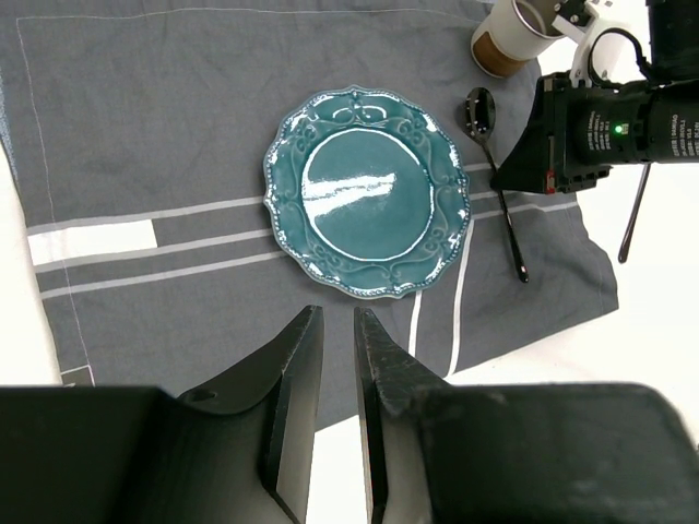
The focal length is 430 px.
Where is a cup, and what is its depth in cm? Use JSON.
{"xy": [518, 30], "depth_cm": 41.5}
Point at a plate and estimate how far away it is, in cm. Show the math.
Location: (367, 193)
Endpoints: (363, 88), (370, 298)
Size in the image = √((370 − 363)² + (298 − 88)²) = 210 px
Physical size ≈ 20.3 cm
Distance = focal length × physical size / size in the image = 430 × 20.3 / 210 = 41.6 cm
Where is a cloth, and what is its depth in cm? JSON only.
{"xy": [144, 108], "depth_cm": 35.9}
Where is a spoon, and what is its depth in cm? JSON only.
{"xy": [478, 103], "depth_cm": 45.0}
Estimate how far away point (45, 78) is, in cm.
34.0
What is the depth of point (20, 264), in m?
0.321
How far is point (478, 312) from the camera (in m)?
0.436
